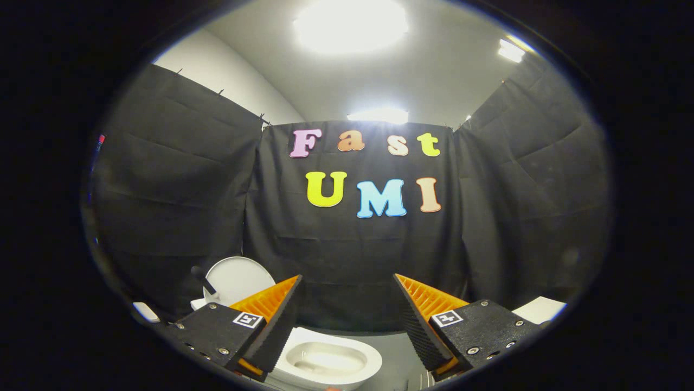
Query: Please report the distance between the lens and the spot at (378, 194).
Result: Approximately 119.6cm.
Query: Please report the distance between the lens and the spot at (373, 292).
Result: Approximately 104.8cm.
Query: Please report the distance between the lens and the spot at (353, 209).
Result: Approximately 119.7cm.
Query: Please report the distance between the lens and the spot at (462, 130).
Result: Approximately 106.5cm.
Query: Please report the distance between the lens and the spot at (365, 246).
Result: Approximately 112.8cm.
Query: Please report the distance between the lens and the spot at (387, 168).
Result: Approximately 123.6cm.
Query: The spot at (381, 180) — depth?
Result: Approximately 122.0cm.
